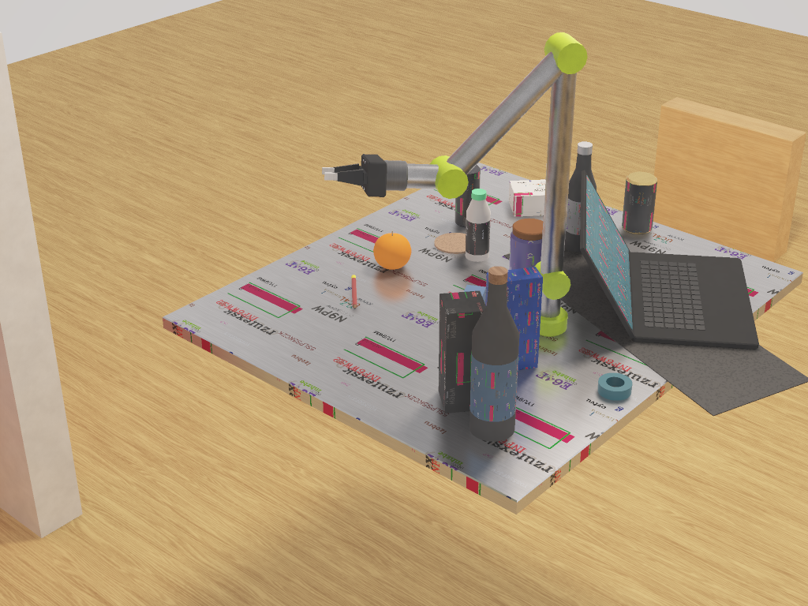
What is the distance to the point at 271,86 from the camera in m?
6.168

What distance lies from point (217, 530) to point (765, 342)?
1.907m

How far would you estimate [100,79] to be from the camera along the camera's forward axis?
246.55 inches

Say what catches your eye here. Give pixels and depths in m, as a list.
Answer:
- box (457,347): 2.099 m
- can (639,203): 2.697 m

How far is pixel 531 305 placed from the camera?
2.215 metres

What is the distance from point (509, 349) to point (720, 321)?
0.580 m

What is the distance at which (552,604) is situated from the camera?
3.087 m

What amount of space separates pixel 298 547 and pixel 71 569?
0.574 m

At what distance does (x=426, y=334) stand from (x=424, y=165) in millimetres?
390

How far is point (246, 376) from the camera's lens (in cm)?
396.0

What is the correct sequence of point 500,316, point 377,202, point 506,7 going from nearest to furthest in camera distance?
point 500,316 < point 377,202 < point 506,7

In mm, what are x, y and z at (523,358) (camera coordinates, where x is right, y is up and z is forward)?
(214, -100, 2267)

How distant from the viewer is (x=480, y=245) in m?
2.615

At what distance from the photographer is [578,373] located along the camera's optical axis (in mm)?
2269

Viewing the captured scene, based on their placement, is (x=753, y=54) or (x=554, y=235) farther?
(x=753, y=54)

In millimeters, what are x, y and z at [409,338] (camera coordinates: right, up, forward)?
(11, -67, 2372)

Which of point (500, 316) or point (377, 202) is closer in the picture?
point (500, 316)

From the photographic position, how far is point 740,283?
2522mm
